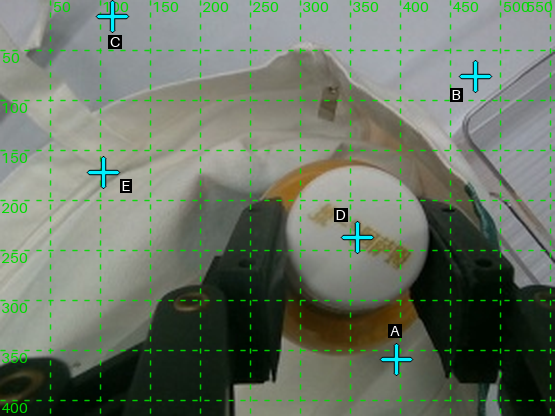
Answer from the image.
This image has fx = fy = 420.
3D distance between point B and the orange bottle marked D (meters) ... 0.228
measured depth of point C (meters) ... 0.281
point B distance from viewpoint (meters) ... 0.263
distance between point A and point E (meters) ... 0.183
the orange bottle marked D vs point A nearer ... orange bottle marked D
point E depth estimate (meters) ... 0.219
